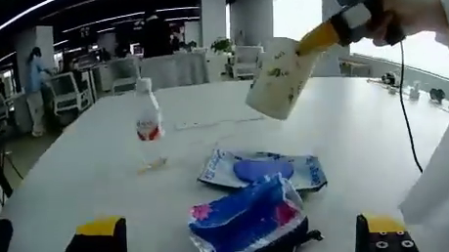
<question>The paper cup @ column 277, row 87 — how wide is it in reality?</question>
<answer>Roughly 48 mm</answer>
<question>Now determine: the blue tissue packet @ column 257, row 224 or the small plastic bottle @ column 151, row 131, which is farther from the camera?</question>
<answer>The small plastic bottle</answer>
